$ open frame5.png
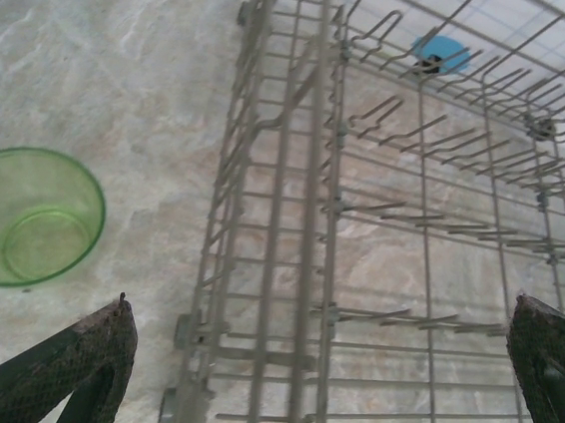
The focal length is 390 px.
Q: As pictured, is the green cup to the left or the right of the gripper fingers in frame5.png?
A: left
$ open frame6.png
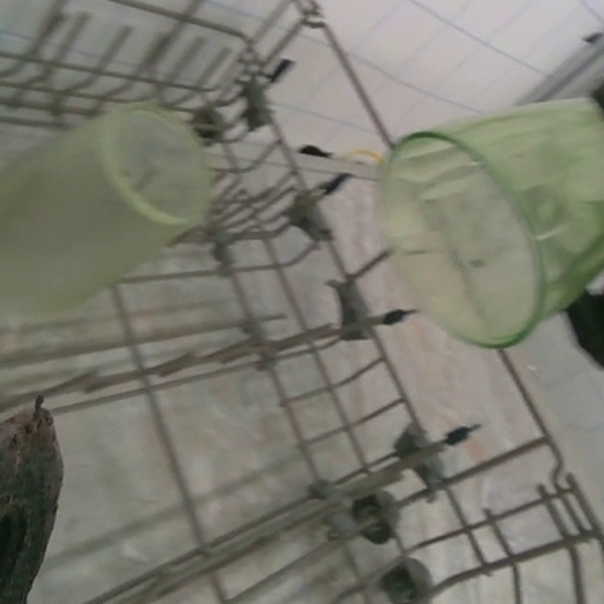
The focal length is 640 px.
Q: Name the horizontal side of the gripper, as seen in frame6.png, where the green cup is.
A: right
